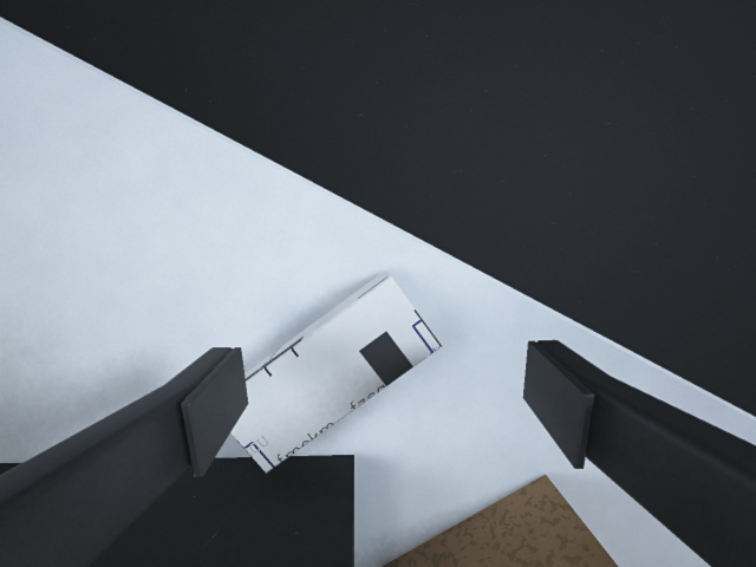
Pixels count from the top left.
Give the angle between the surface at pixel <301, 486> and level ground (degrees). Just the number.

90

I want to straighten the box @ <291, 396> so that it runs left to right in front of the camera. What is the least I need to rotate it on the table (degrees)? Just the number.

36

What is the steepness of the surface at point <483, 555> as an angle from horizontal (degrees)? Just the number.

90

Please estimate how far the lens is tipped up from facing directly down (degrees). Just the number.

8

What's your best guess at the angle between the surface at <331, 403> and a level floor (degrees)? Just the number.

0

